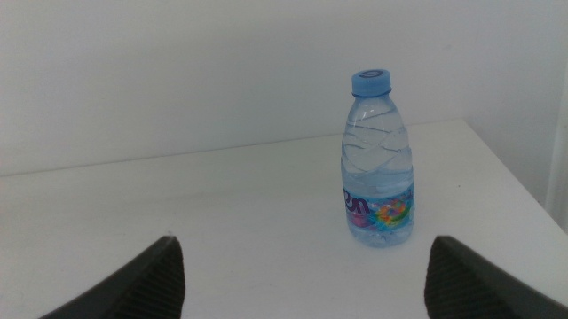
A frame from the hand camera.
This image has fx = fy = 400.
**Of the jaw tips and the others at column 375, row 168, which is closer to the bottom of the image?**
The jaw tips are closer to the bottom edge than the others at column 375, row 168.

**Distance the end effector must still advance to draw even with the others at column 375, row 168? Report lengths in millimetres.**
Estimated 211 millimetres.

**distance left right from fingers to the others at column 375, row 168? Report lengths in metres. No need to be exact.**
For the others at column 375, row 168: 0.07 metres to the right.

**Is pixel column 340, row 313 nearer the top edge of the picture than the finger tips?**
No.

